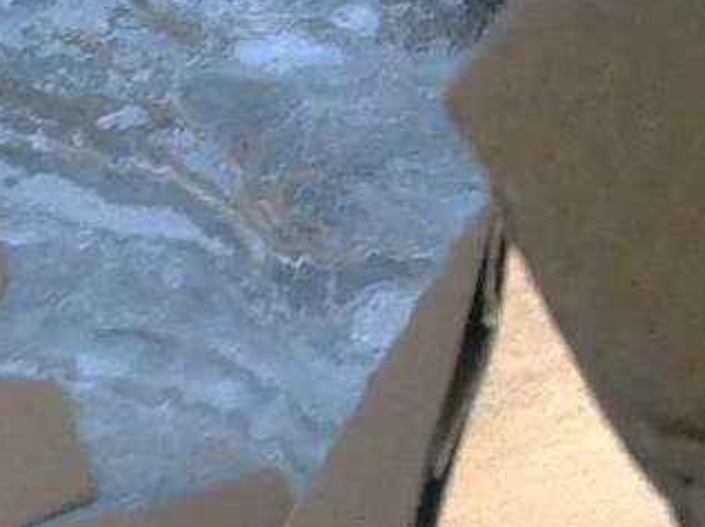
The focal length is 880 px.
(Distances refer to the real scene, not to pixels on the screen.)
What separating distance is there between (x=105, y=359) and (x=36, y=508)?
49 mm

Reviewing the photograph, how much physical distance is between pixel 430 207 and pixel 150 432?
0.122 meters

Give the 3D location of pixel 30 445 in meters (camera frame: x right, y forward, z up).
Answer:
(-0.094, 0.246, -0.053)

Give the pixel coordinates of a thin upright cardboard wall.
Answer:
(392,479)

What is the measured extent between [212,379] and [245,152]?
0.079 meters

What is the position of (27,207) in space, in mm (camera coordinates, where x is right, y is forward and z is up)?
(-103, 272, 18)

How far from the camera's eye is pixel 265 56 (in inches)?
12.26

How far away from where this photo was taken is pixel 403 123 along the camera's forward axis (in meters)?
0.316

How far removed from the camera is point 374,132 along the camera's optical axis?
1.022 ft

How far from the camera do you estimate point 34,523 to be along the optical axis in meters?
0.239

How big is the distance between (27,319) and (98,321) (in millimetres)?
21

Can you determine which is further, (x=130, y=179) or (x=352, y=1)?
(x=352, y=1)

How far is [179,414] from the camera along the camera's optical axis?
26.1 cm

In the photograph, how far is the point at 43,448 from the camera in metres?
0.246

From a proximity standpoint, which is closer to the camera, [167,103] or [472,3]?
[167,103]

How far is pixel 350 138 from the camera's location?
12.14 inches

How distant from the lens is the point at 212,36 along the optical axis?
30.9 cm

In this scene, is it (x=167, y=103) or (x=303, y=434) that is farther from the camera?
(x=167, y=103)
